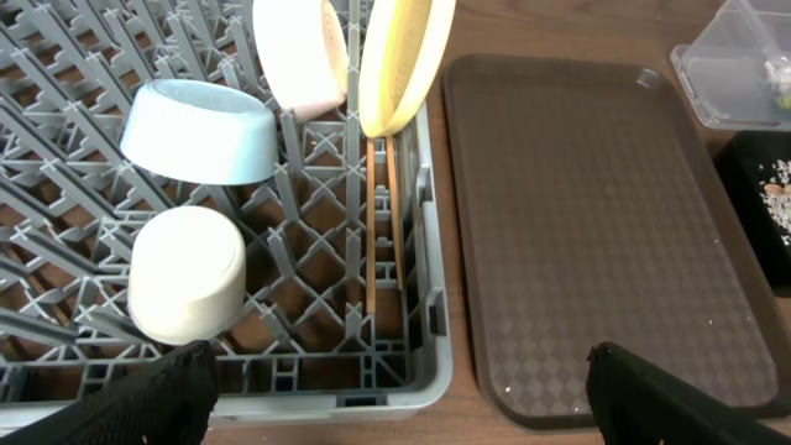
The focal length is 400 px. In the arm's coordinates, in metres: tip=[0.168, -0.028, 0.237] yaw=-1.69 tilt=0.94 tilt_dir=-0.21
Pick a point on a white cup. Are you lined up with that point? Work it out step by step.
White cup: at (199, 137)
Going straight down, the gripper lands at: (365, 401)
Error right in the picture ≈ -0.123 m
Error up in the picture ≈ 0.166 m
Picture right, in the arm's axes = (cos(yaw), sin(yaw)) = (cos(-1.69), sin(-1.69)) = (-0.119, -0.993)
Picture up, in the arm's axes = (-sin(yaw), cos(yaw)) = (0.993, -0.119)
Move = error right × picture right + error up × picture up = -0.123 × (-0.119, -0.993) + 0.166 × (0.993, -0.119) = (0.179, 0.102) m
New position = tip + move = (0.168, -0.028) + (0.179, 0.102) = (0.347, 0.074) m
Distance to move = √(0.179² + 0.102²) = 0.206 m
Lined up (within 0.02 m)? 0.206 ≥ 0.02, so no
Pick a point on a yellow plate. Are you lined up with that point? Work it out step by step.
Yellow plate: at (410, 22)
Going straight down, the gripper lands at: (365, 401)
Error right in the picture ≈ 0.020 m
Error up in the picture ≈ 0.250 m
Picture right, in the arm's axes = (cos(yaw), sin(yaw)) = (cos(-1.69), sin(-1.69)) = (-0.119, -0.993)
Picture up, in the arm's axes = (-sin(yaw), cos(yaw)) = (0.993, -0.119)
Move = error right × picture right + error up × picture up = 0.020 × (-0.119, -0.993) + 0.250 × (0.993, -0.119) = (0.246, -0.050) m
New position = tip + move = (0.168, -0.028) + (0.246, -0.050) = (0.414, -0.078) m
Distance to move = √(0.246² + (-0.050)²) = 0.251 m
Lined up (within 0.02 m)? 0.251 ≥ 0.02, so no
